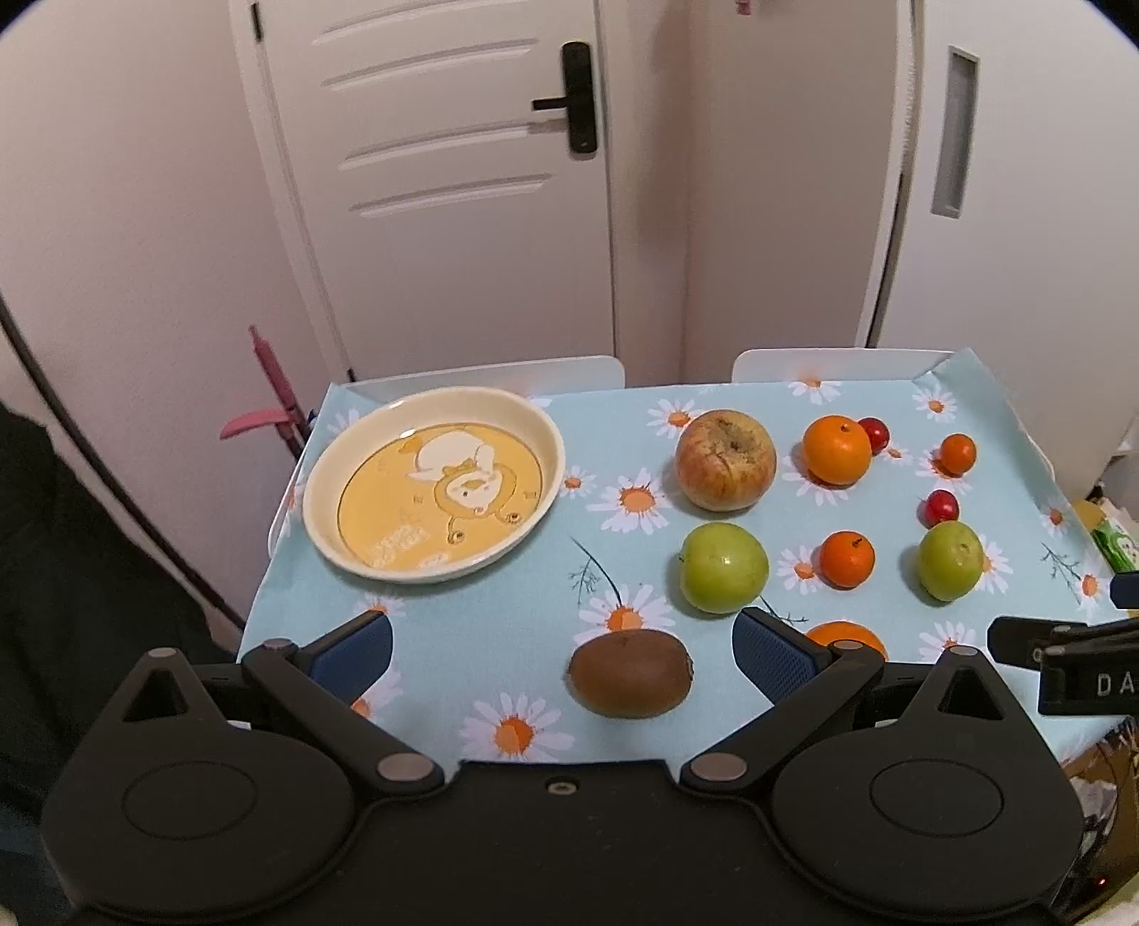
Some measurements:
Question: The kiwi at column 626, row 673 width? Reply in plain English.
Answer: My estimate is 2.6 inches.

